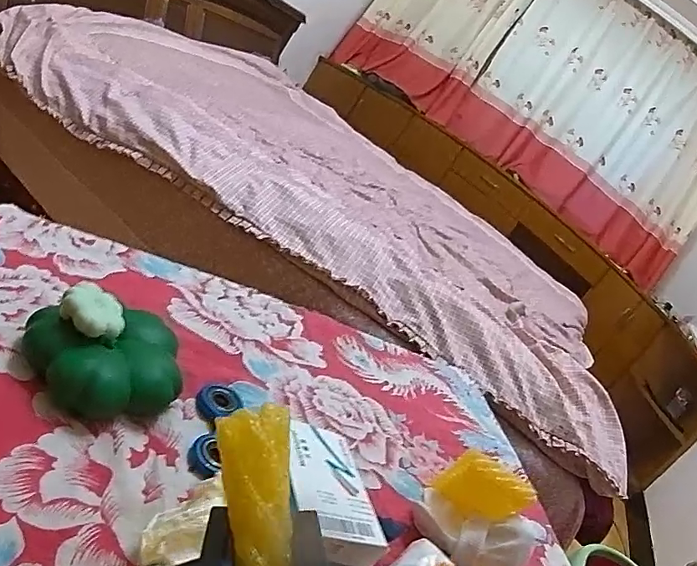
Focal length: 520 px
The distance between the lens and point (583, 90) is 304 cm.
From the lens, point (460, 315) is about 91 cm away.
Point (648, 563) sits 162 cm from the camera.
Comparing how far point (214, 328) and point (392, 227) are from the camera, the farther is point (392, 227).
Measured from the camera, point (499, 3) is 310 cm away.
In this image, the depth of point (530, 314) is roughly 135 cm.
